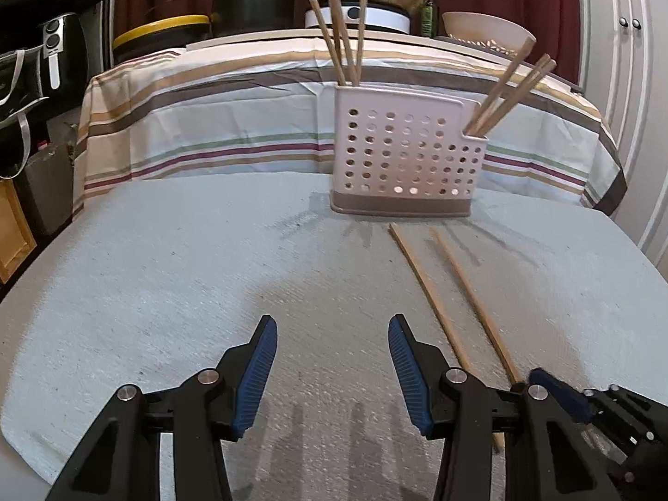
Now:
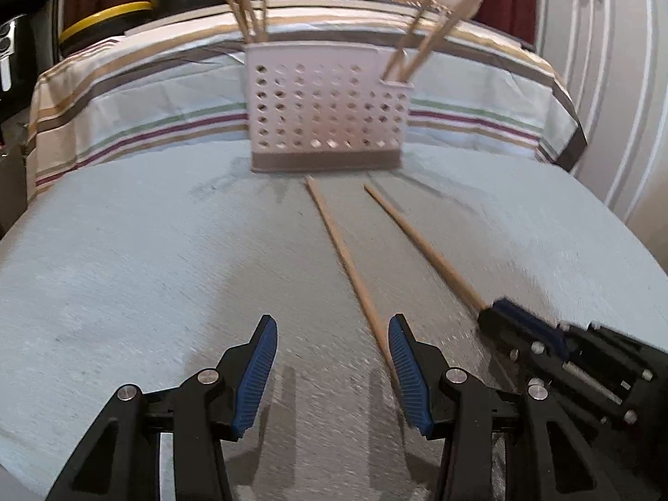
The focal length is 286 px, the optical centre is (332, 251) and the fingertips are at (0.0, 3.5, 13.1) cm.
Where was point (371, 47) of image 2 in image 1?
[454, 99]
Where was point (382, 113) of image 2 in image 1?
[460, 165]
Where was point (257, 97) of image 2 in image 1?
[347, 140]
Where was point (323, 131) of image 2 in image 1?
[406, 178]
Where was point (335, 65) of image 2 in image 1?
[423, 116]
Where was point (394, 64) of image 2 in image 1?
[475, 119]
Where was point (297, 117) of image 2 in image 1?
[383, 163]
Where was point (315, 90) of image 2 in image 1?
[402, 139]
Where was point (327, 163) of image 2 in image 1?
[406, 209]
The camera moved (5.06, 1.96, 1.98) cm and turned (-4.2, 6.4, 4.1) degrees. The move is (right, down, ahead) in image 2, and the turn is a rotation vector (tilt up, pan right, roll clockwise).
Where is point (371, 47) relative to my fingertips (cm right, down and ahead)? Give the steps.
Same point in image 1: (454, 99)
Lens distortion: too large to triangulate
Depth ≈ 22.7 cm
Right of the camera ≈ 3.8 cm
Down from the camera ≈ -20.1 cm
From the fingertips = (right, down, depth) − fingertips = (3.8, -20.1, 22.7) − (0.0, 3.5, 13.1) = (3.8, -23.6, 9.6) cm
Between the fingers? no
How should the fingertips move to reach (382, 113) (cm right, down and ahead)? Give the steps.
Same point in image 1: (460, 165)
Lens distortion: too large to triangulate
Depth ≈ 28.1 cm
Right of the camera ≈ 5.4 cm
Down from the camera ≈ -15.0 cm
From the fingertips = (right, down, depth) − fingertips = (5.4, -15.0, 28.1) − (0.0, 3.5, 13.1) = (5.4, -18.5, 15.0) cm
Between the fingers? no
